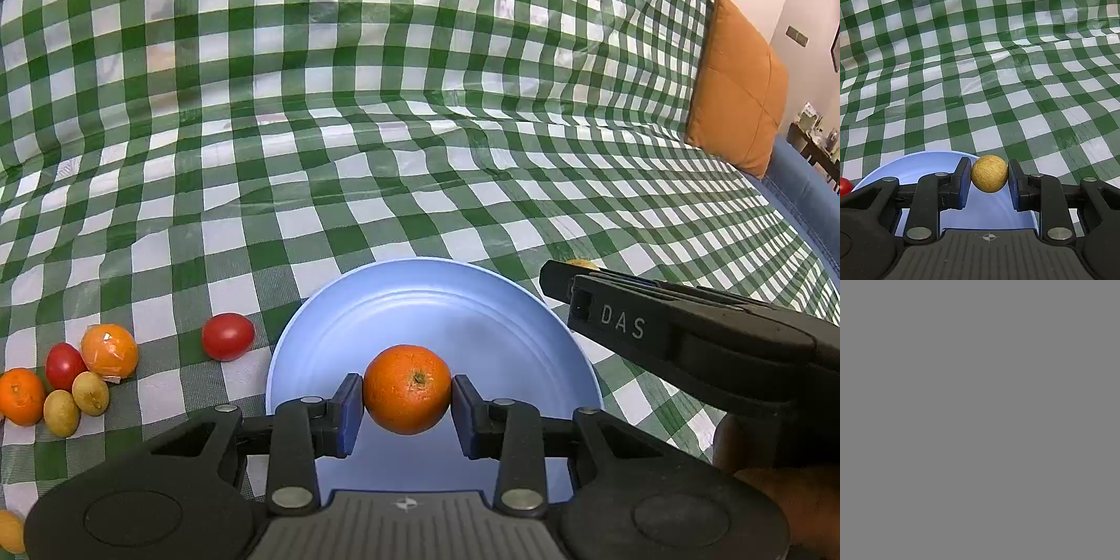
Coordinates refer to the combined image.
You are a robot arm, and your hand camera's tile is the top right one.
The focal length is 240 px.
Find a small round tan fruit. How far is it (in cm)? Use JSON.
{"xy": [990, 173], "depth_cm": 12.4}
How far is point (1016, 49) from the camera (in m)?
0.420
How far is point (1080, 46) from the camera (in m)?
0.419
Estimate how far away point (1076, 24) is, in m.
0.480
